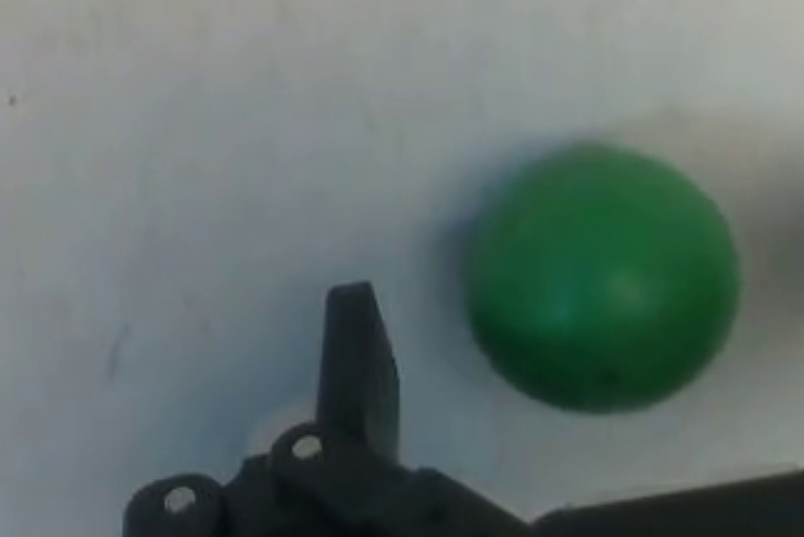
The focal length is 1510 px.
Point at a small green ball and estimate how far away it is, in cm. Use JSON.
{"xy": [605, 266], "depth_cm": 22.9}
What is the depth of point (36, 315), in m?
0.270
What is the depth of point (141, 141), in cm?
24.8
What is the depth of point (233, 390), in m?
0.284
